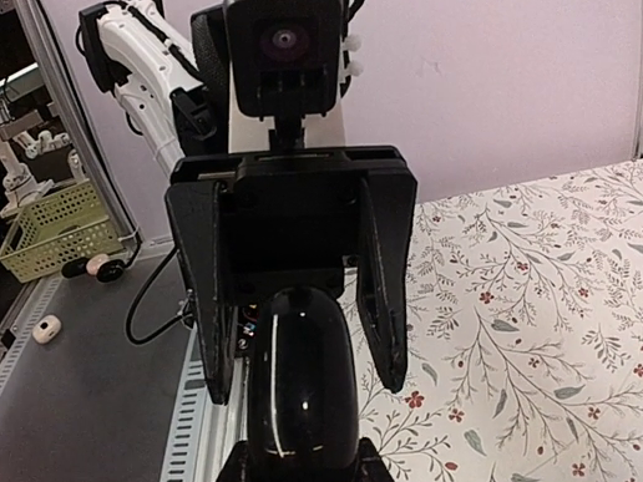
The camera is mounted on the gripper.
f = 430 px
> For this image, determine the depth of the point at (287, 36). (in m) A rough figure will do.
0.12 m
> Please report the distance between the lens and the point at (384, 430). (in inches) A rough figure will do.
15 in
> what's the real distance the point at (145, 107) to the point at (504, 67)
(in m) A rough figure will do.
0.54 m
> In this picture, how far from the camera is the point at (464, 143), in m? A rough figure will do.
0.69 m
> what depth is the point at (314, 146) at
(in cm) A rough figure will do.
18 cm
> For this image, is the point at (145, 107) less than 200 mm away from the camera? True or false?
false
